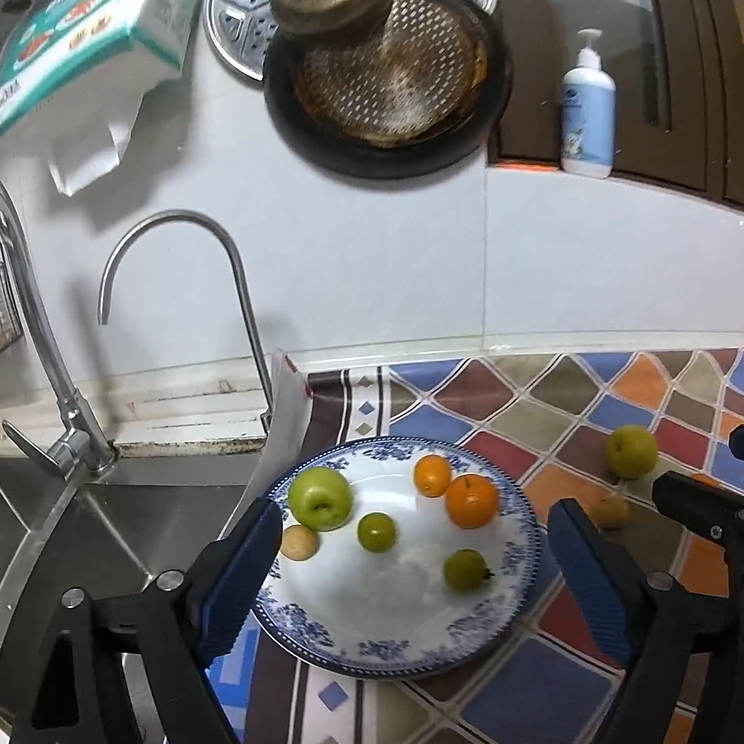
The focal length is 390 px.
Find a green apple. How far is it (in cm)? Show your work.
Pixel: (319, 498)
Edges: (291, 484), (349, 513)
Size in pixels = √((349 - 291)² + (513 - 484)²) = 65 px
Actual size ≈ 4.8 cm
Distance = focal length · actual size / size in pixels = 390 · 4.8 / 65 = 28.8 cm
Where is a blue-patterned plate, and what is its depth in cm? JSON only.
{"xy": [354, 610], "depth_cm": 22.3}
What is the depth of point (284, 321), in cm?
40.1
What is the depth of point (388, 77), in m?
0.238
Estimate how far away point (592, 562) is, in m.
0.082
